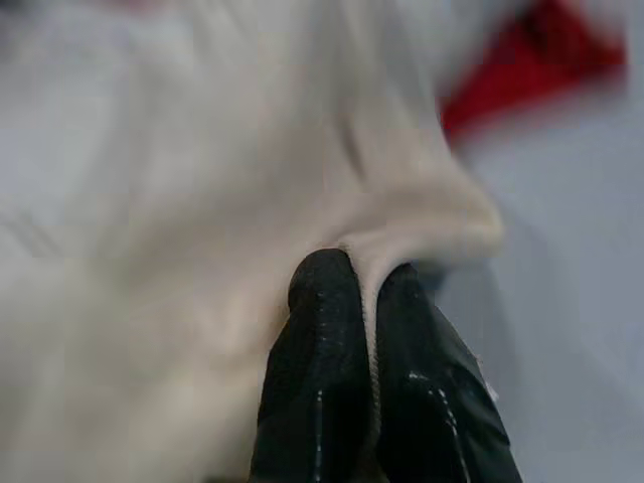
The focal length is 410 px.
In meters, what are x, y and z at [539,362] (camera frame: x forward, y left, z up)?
(0.141, -0.074, -0.042)

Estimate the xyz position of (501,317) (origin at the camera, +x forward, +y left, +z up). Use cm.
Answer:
(15.0, -6.4, -2.8)

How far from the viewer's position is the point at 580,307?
5.86 inches

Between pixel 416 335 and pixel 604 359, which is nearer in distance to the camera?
pixel 416 335

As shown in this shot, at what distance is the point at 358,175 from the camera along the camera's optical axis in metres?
0.115

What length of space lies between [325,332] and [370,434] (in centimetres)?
1.7

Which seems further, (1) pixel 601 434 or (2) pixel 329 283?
(1) pixel 601 434

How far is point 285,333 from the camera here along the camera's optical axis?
0.219ft

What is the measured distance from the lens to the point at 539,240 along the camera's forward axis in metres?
0.166

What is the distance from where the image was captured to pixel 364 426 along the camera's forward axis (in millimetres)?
61

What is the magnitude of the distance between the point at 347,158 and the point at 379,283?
0.052 meters

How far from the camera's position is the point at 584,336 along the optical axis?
0.470ft

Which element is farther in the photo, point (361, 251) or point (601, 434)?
point (601, 434)

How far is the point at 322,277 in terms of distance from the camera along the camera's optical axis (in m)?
0.072

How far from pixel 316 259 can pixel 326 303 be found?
1.5 centimetres

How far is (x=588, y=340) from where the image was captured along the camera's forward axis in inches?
5.60

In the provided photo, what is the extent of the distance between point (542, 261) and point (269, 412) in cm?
14.0
